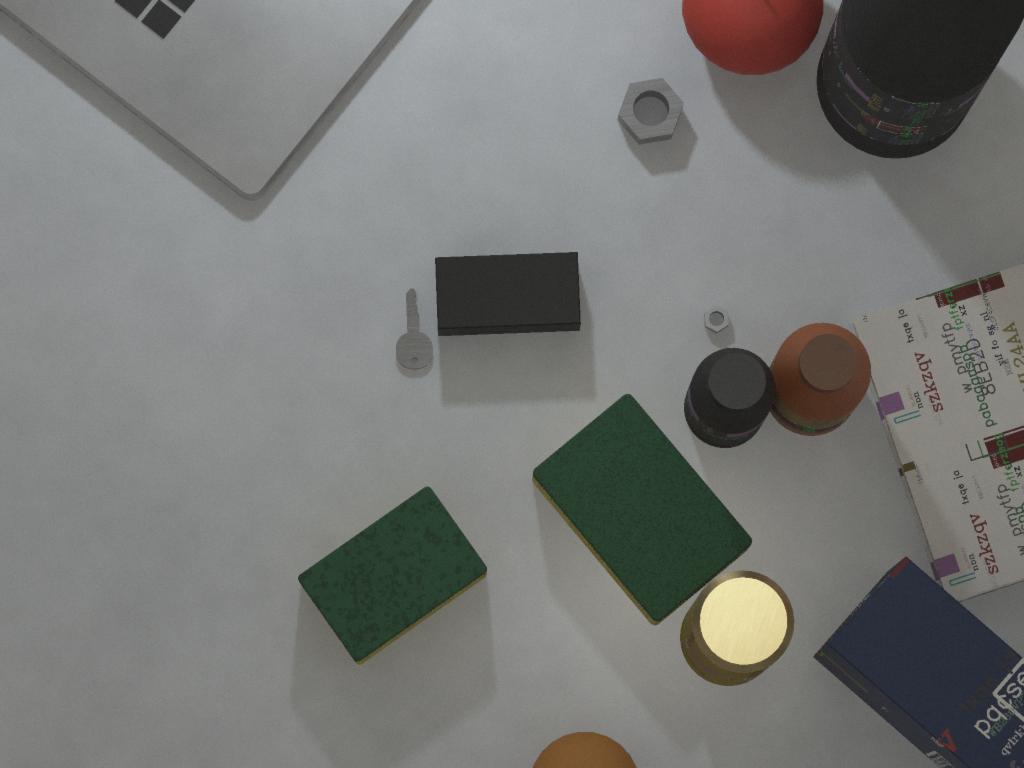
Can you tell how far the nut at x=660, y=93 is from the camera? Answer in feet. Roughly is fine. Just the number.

7

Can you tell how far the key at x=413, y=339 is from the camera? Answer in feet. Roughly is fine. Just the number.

7

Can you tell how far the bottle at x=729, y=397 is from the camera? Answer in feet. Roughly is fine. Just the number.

7

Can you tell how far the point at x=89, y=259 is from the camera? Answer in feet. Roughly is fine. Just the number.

7

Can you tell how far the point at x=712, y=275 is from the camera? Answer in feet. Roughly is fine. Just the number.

7

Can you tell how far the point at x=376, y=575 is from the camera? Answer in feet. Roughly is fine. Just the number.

7

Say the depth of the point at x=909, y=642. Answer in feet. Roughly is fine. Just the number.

7

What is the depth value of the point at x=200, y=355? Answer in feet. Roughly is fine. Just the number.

7

